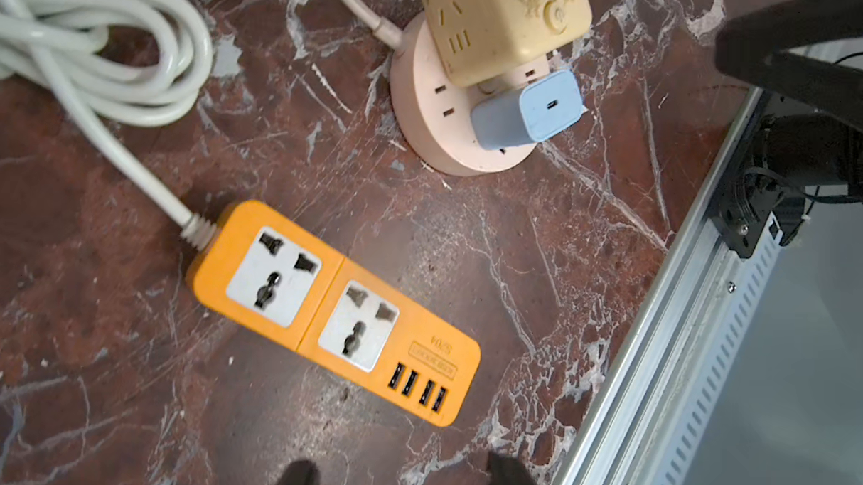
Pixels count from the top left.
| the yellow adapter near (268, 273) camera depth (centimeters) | 22.0 |
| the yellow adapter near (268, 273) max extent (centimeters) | 15.6 |
